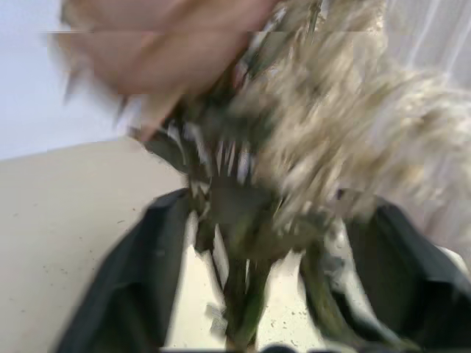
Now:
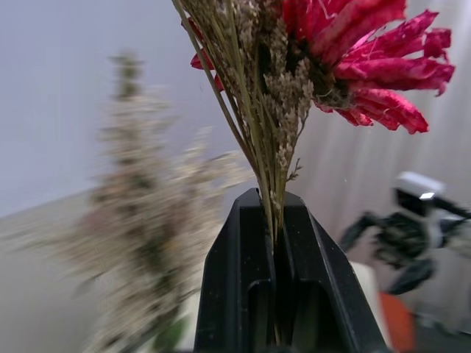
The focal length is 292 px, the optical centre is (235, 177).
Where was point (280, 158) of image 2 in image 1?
moved
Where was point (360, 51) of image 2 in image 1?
moved
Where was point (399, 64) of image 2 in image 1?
moved
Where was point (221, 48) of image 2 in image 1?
moved
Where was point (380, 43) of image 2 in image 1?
moved
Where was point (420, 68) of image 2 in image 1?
moved
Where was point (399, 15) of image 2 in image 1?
moved
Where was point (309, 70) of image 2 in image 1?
moved
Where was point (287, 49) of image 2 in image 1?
moved
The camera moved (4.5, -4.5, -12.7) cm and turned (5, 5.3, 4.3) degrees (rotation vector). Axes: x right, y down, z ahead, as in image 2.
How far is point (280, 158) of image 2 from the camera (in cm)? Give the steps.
Same point in image 1: it moved, so can't triangulate
Estimated depth ≈ 7.4 cm
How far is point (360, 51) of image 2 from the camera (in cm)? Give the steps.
Same point in image 1: it moved, so can't triangulate
Estimated depth ≈ 8.2 cm
